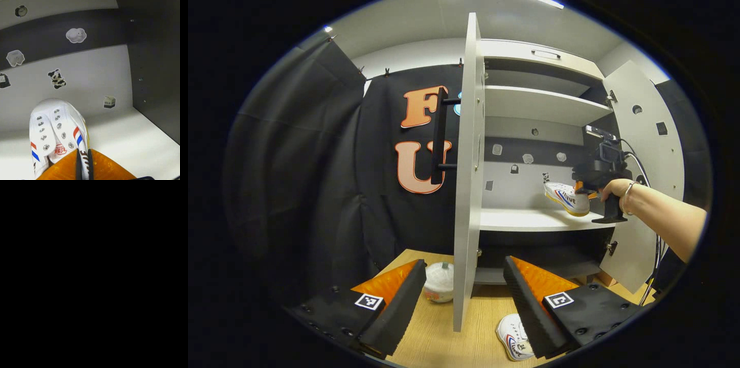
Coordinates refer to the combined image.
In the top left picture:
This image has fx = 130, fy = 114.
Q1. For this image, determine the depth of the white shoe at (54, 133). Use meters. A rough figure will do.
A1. Around 0.15 m

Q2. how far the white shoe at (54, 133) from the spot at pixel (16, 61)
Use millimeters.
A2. Around 235 mm

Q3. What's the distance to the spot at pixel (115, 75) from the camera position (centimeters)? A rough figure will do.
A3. Around 35 cm

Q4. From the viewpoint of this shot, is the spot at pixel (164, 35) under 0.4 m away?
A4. Yep

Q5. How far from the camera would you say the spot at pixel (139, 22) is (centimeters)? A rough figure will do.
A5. Around 23 cm

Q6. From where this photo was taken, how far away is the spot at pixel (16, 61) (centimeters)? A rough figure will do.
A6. Around 28 cm

